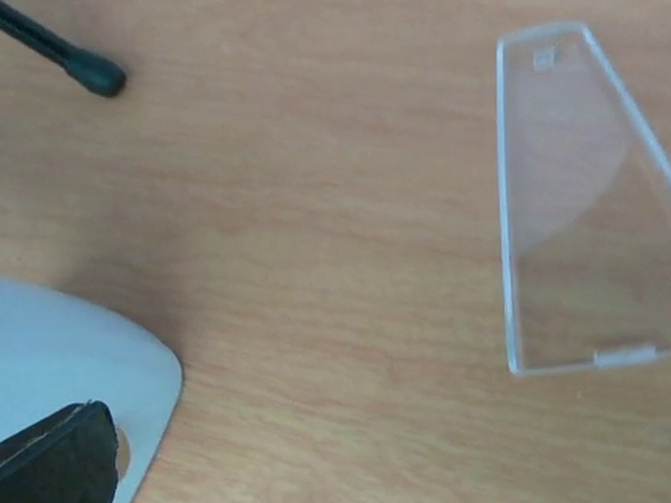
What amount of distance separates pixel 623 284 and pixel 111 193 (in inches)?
8.96

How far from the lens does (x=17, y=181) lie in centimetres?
31.4

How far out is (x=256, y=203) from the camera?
10.70 inches

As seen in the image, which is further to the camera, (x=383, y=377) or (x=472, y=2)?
(x=472, y=2)

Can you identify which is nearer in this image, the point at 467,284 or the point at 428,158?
the point at 467,284

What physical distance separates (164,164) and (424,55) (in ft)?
0.431

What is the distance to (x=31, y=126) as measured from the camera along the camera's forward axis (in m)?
0.325

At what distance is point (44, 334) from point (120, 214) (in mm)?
97

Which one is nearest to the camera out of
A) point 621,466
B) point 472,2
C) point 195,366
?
point 621,466

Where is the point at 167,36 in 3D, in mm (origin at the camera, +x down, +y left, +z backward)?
(-113, 88, -324)

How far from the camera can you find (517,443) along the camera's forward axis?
8.19 inches

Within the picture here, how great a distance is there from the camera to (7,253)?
0.299 metres

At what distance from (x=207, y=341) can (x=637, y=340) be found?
0.164 meters

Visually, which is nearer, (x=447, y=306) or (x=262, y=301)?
(x=447, y=306)

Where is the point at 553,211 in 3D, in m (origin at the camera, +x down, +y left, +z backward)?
(-0.016, -0.085, -0.232)

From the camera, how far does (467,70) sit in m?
0.266

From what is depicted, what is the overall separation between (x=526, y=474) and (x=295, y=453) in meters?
0.082

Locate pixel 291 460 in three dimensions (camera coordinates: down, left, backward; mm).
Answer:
(75, 15, -228)

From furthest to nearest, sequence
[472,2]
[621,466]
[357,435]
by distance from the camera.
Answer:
1. [472,2]
2. [357,435]
3. [621,466]

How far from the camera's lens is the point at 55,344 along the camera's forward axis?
0.205m

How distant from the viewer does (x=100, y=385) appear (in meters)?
0.217

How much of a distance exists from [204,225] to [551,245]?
0.148 metres

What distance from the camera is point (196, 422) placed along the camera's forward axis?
0.243 meters
